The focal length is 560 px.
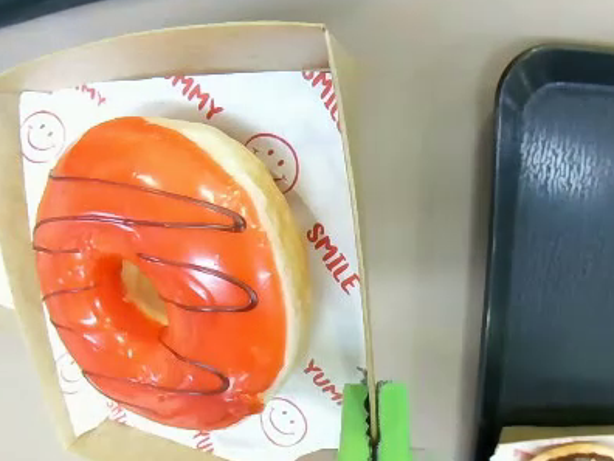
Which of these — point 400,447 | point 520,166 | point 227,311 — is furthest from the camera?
point 520,166

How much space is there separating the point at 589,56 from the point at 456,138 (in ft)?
0.283

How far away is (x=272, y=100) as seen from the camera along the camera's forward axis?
0.493 feet

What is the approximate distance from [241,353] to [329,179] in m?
0.052

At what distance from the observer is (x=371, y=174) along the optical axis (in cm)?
31.4

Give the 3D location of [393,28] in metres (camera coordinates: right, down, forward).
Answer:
(0.045, -0.110, 0.290)

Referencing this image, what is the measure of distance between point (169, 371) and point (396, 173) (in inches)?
7.58

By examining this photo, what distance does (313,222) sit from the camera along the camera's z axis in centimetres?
15.5

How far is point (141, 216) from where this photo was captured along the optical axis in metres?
0.143

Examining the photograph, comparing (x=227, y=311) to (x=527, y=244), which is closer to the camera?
(x=227, y=311)

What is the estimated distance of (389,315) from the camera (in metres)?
0.335

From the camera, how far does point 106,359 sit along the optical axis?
0.537 ft

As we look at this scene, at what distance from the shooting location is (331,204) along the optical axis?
15.2 cm

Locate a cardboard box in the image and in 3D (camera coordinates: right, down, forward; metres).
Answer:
[177,458], at (-0.052, 0.087, 0.201)

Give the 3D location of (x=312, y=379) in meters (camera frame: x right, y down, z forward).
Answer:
(0.001, 0.046, 0.170)

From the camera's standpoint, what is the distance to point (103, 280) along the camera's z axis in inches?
6.36

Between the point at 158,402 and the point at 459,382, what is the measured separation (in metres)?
0.231

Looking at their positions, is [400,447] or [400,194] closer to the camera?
[400,447]
